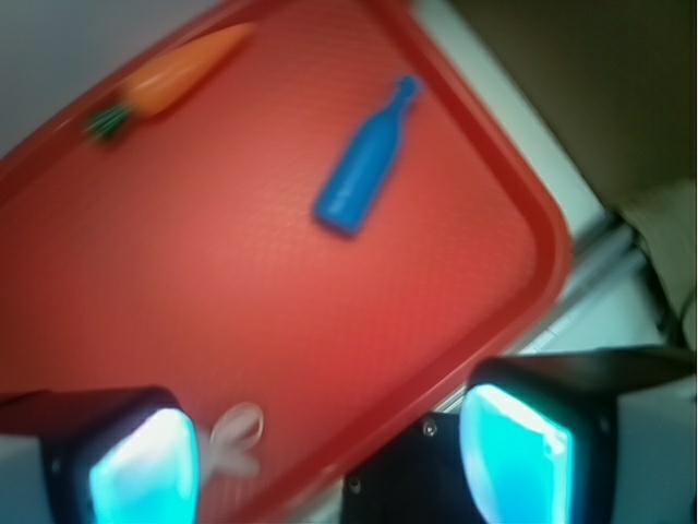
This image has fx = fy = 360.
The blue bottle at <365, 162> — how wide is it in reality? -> Maybe 0.032 meters.
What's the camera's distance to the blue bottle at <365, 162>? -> Estimated at 0.231 meters.
